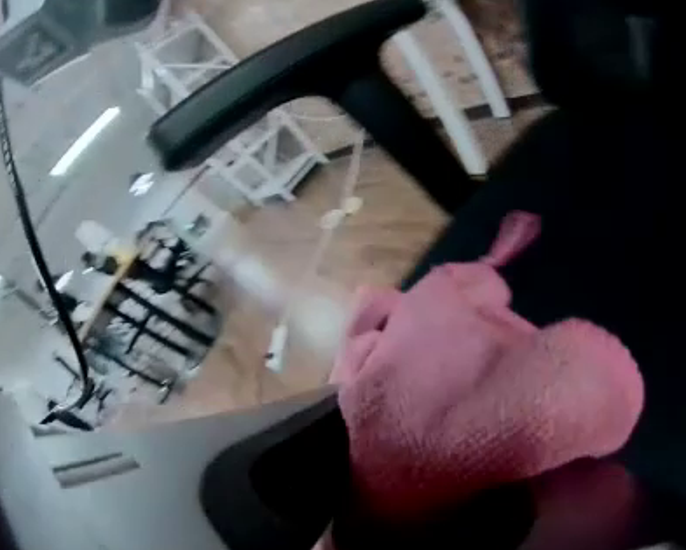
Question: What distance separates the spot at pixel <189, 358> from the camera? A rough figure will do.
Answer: 1.8 m

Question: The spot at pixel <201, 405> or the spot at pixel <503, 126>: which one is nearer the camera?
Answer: The spot at pixel <503, 126>

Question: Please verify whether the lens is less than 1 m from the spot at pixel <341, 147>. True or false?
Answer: False

